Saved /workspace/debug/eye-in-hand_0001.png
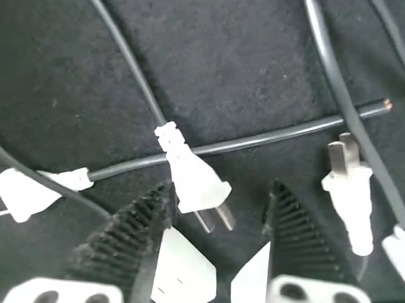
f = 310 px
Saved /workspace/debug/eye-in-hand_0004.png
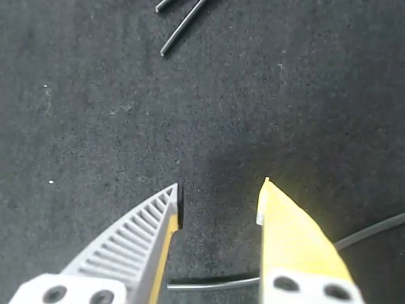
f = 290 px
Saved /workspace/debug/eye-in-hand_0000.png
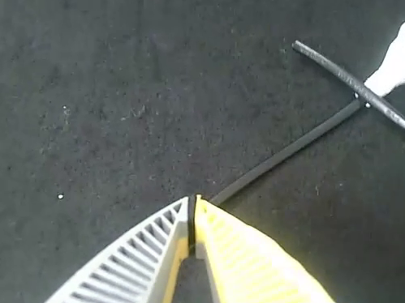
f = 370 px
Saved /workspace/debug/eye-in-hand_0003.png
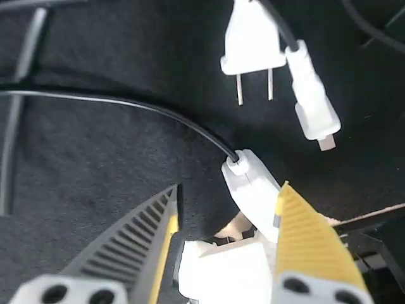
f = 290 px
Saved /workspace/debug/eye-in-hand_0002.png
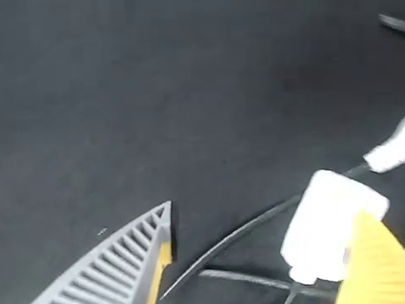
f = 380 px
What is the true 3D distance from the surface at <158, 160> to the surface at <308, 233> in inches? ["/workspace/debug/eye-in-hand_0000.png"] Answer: roughly 3.1in
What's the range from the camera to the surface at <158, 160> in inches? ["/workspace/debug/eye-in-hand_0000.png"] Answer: roughly 7.1in
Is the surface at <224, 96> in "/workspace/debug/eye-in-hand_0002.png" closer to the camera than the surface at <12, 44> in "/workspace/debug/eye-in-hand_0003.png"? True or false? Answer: false
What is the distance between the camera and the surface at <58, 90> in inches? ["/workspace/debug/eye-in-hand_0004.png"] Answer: roughly 6.0in
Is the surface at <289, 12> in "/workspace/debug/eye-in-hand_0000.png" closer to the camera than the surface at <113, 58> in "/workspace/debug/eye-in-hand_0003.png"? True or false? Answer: false
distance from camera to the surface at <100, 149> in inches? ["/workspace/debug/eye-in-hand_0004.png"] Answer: roughly 6.0in
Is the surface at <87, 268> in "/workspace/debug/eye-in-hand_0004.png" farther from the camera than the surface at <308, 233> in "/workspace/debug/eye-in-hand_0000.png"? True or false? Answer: false
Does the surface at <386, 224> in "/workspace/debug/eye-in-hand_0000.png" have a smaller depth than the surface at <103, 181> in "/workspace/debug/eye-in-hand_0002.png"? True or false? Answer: true
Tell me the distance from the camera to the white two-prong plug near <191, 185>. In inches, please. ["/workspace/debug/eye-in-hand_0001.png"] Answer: roughly 5.0in
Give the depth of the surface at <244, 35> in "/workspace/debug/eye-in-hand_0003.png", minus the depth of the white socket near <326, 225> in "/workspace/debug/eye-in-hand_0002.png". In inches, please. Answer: -3.0in
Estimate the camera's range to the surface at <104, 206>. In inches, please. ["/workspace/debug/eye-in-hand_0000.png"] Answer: roughly 7.1in
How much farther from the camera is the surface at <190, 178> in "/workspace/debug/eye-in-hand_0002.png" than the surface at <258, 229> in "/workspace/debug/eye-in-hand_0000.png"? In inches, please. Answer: 1.5in
